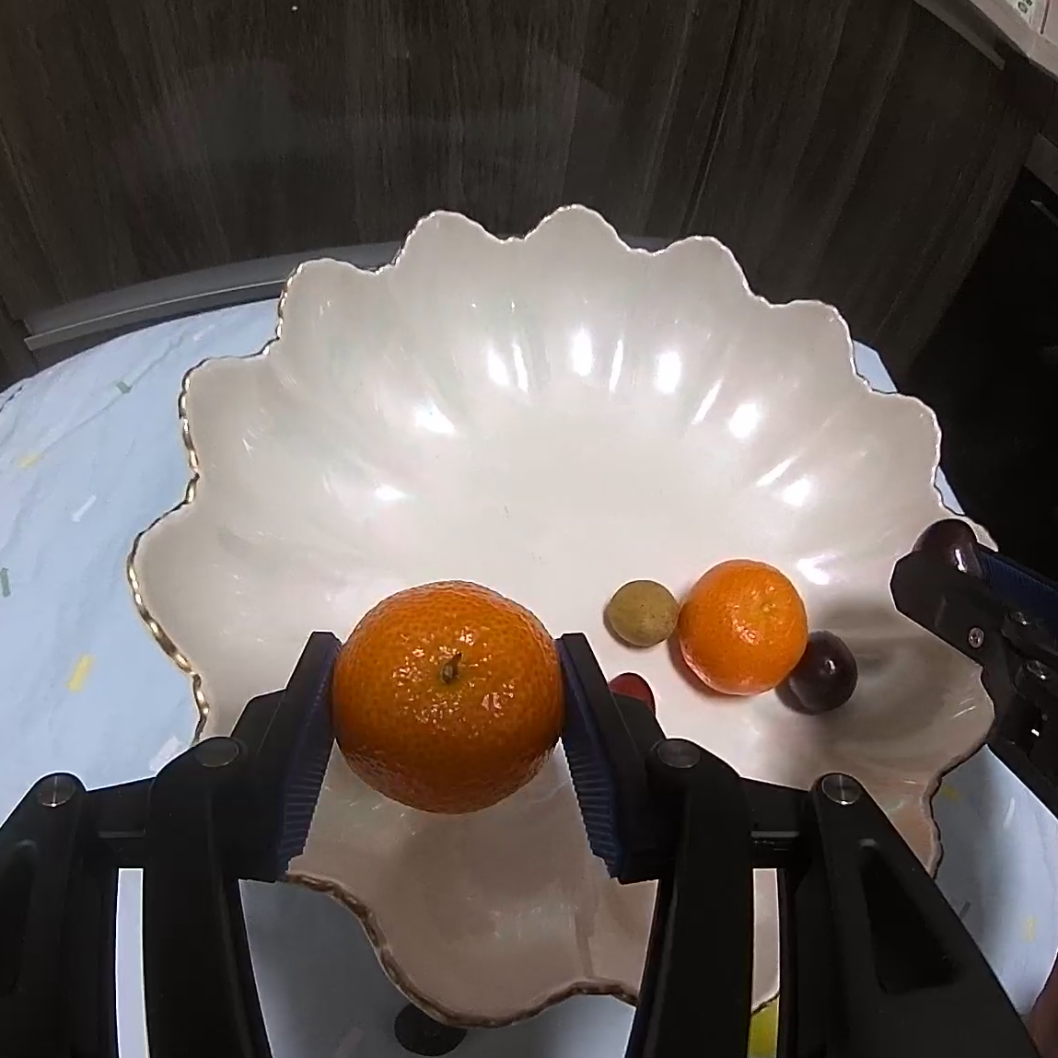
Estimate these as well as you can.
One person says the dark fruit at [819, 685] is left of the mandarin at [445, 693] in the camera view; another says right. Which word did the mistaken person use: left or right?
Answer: left
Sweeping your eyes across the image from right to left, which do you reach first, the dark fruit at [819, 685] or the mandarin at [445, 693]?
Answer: the dark fruit
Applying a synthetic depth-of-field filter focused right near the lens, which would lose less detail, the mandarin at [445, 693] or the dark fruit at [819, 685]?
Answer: the mandarin
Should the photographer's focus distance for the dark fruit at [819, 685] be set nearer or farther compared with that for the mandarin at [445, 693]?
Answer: farther
